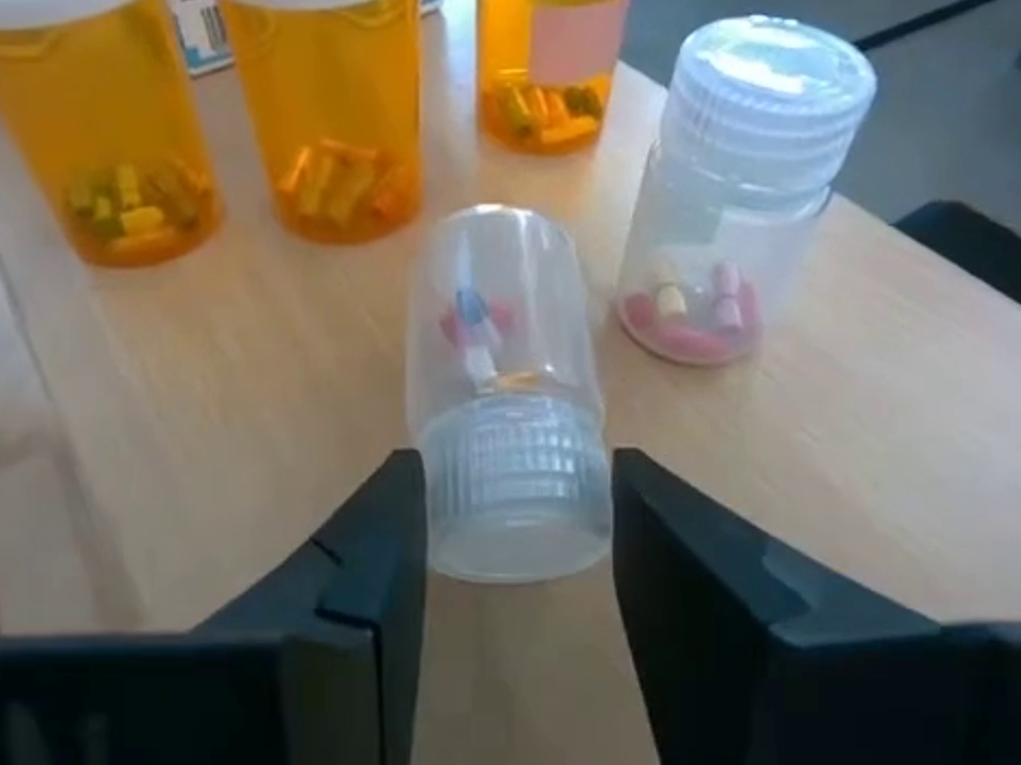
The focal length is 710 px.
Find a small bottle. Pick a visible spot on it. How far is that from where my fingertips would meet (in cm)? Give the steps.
Where the fingertips would meet: pixel (538, 493), depth ≈ 10.9 cm
Small bottle: pixel (772, 88), depth ≈ 10.9 cm
Forward = object depth − fingertip depth = 10.9 − 10.9 = 0.0 cm
Right of the fingertips ≈ 3.6 cm
Down from the fingertips ≈ -6.3 cm
Straight-line distance = √(forward² + right² + down²) = √(0.0² + 3.6² + (-6.3)²) = 7.3 cm
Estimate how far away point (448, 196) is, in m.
0.191
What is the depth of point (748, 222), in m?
0.120
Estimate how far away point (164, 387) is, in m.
0.148
